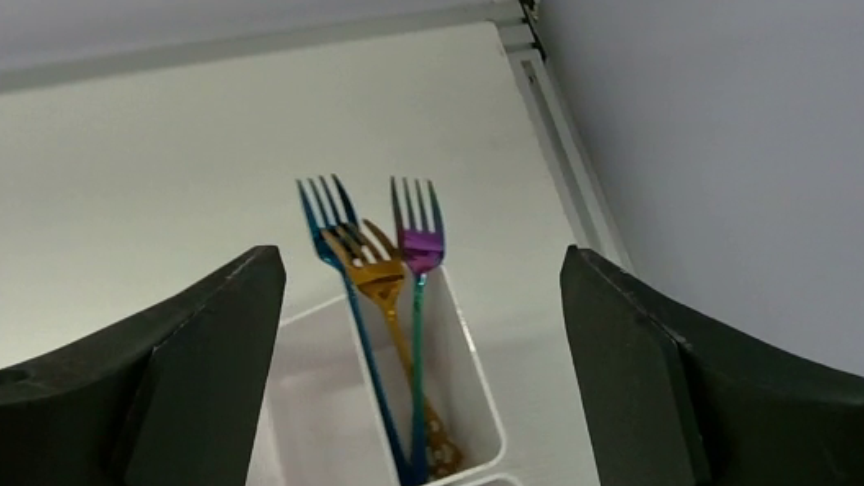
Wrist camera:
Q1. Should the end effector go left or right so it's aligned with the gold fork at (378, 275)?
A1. Pretty sure it's left.

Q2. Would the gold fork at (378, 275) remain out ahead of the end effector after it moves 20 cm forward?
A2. No

